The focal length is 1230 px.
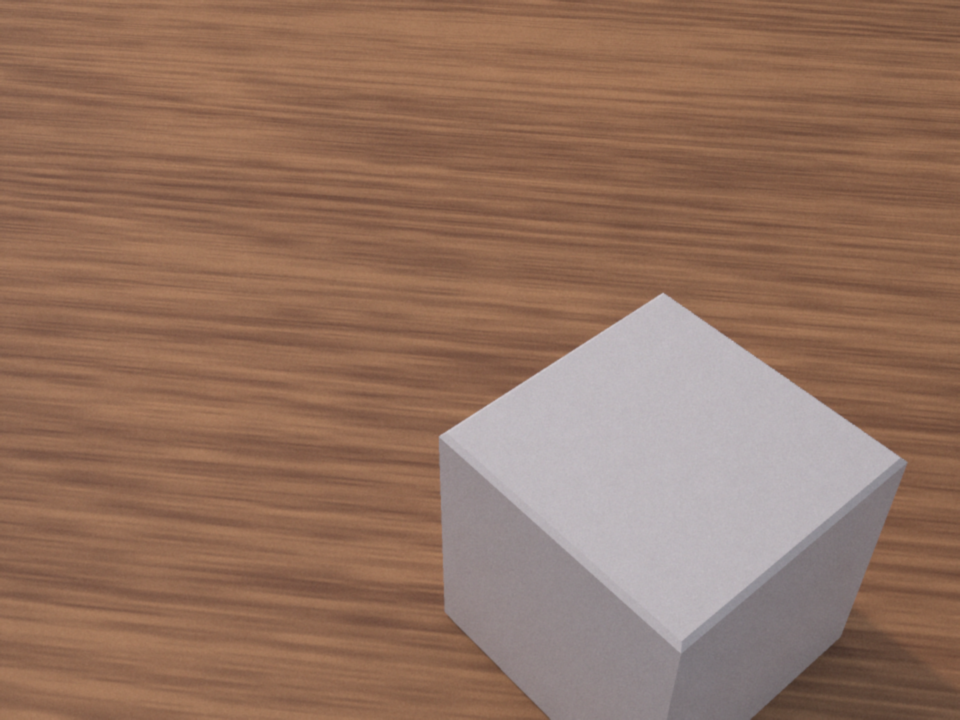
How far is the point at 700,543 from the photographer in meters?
0.18

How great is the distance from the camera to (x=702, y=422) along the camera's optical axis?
19.7 centimetres

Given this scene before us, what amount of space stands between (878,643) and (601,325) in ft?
0.32

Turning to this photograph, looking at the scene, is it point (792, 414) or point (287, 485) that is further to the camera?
point (287, 485)

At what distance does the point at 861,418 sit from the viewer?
0.878 ft

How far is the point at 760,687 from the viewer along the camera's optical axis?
20.9 cm

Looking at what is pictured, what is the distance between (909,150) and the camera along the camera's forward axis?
0.34 meters

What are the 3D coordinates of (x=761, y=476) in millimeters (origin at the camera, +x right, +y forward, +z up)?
(43, 189, -18)

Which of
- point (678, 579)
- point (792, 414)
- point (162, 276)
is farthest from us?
point (162, 276)

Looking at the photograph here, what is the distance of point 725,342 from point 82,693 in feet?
0.42

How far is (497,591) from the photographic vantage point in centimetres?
20.7

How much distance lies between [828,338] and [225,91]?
185 millimetres

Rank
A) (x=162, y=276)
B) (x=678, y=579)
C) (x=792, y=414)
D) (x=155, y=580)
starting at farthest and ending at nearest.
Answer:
(x=162, y=276), (x=155, y=580), (x=792, y=414), (x=678, y=579)

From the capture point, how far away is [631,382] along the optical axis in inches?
8.00

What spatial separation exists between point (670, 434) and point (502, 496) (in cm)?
2.9

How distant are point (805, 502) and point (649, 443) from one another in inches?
0.99

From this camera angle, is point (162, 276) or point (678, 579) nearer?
point (678, 579)

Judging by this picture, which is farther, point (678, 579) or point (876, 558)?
point (876, 558)

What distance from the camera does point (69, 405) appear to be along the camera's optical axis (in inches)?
10.63

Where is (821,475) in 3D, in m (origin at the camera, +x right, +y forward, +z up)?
(0.052, 0.189, -0.018)

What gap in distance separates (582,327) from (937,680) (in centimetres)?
10.9

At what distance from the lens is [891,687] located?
222 mm

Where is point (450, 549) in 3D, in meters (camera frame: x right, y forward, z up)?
(-0.005, 0.215, -0.033)
